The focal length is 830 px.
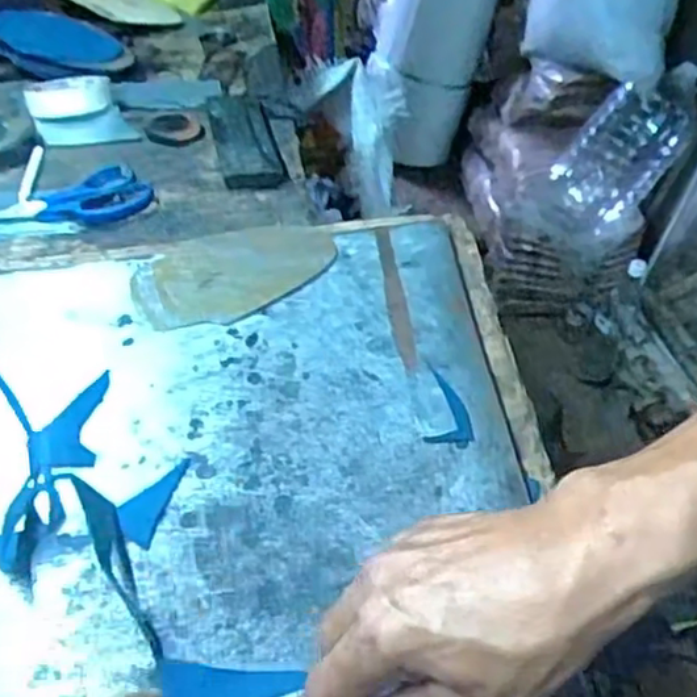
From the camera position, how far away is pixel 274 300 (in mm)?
574

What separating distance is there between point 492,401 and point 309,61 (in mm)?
798

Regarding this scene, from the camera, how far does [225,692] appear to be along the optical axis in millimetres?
384

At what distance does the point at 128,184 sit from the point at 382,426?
14.05 inches

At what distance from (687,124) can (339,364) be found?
1512 millimetres

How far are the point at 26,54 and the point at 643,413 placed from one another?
4.502ft

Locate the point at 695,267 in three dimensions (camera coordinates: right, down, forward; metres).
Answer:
(0.779, -0.182, 1.882)

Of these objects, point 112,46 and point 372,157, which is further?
point 372,157

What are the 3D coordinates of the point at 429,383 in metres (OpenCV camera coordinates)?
(0.050, 0.022, 0.519)

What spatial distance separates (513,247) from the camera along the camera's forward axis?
1.841 m

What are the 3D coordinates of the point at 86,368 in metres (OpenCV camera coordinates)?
(-0.170, 0.013, 0.539)

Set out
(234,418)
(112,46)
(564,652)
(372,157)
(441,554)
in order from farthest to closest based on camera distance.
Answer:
(372,157), (112,46), (234,418), (441,554), (564,652)

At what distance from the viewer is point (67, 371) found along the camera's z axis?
21.13 inches

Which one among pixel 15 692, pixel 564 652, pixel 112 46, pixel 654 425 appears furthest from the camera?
pixel 654 425

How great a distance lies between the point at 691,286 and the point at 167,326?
5.302 feet

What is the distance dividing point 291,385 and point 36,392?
16.2cm

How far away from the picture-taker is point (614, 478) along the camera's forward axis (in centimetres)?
31.1

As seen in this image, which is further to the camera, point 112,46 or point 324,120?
point 324,120

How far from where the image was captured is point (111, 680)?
39.4cm

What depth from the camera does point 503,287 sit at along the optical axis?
1.943 meters

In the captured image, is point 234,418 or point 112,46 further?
point 112,46

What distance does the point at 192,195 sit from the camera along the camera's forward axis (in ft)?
2.354

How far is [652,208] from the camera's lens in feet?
5.932
